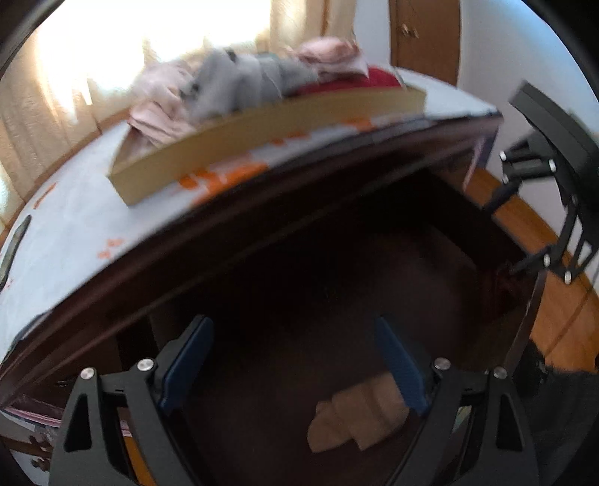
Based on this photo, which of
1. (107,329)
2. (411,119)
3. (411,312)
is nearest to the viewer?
(107,329)

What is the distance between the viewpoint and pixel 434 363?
0.067 meters

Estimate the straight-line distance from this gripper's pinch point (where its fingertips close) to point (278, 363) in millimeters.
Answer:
100

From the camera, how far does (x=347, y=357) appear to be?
0.654 feet

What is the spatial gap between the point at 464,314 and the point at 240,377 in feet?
0.839

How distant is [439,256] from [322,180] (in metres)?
0.222

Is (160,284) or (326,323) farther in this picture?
(326,323)

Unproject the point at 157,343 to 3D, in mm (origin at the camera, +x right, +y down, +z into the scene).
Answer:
(-150, 98, 208)

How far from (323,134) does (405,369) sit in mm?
148

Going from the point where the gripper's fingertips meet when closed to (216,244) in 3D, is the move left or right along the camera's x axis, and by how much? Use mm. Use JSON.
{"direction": "left", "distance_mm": 42}

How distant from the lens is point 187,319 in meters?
0.229

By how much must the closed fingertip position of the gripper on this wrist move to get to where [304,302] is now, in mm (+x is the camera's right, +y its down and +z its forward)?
(13, 15, 108)

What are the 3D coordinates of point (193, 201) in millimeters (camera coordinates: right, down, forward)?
(-50, -27, 106)

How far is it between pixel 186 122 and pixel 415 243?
0.294 m

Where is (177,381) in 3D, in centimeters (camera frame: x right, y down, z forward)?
(-4.2, 4.7, 6.7)

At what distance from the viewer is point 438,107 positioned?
0.192 m

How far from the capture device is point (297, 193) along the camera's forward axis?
0.129 m

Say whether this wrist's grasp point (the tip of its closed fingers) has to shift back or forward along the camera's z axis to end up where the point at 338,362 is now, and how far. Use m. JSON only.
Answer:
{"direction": "forward", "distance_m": 0.067}

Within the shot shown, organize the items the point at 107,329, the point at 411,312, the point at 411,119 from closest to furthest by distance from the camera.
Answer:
the point at 107,329 < the point at 411,119 < the point at 411,312

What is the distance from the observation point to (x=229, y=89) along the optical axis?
0.105m

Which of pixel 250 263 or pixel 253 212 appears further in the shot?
pixel 250 263

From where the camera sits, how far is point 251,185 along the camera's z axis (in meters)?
0.115

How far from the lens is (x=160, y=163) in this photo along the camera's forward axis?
111 mm

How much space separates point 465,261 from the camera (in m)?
0.247

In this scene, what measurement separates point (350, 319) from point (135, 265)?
7.79 inches

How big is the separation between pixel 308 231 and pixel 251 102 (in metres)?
0.197

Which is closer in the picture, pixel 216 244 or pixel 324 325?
pixel 216 244
